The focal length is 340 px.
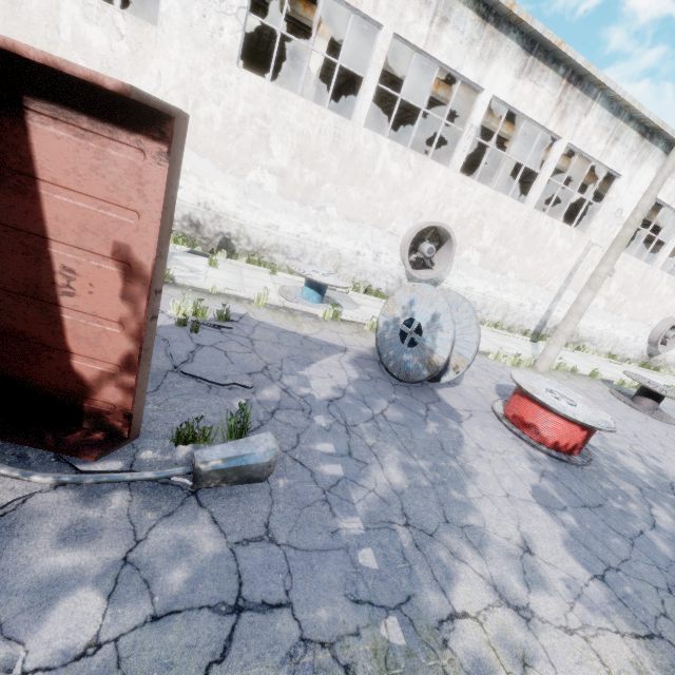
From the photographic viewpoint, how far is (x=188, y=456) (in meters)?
3.54

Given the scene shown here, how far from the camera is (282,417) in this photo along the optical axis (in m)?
4.79

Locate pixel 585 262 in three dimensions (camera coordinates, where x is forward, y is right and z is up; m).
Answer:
(16.38, 12.05, 3.66)

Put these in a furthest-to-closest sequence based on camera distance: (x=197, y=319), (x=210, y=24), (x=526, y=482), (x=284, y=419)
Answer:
(x=210, y=24)
(x=197, y=319)
(x=526, y=482)
(x=284, y=419)

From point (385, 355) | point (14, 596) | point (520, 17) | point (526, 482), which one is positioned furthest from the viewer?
point (520, 17)

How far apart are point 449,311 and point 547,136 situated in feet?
48.0

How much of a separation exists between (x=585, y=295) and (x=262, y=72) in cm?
2589

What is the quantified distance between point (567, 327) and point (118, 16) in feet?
51.5

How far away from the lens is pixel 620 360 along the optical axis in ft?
67.8

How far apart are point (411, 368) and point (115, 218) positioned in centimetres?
560

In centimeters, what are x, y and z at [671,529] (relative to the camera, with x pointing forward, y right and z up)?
(554, 547, -316)

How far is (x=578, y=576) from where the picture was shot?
156 inches

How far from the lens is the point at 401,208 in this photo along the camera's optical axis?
12.7 metres

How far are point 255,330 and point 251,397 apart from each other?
2.42 meters

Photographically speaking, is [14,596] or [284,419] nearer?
[14,596]

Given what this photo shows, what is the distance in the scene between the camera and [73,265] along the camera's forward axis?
9.12 ft

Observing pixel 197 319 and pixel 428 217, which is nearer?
pixel 197 319

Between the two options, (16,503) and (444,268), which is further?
(444,268)

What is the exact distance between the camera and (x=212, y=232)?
37.0 ft

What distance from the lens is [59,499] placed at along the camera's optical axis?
9.24 ft

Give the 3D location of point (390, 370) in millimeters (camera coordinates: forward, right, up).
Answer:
(7367, 1163, -725)

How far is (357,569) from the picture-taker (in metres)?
3.14

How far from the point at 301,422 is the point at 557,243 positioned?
627 inches
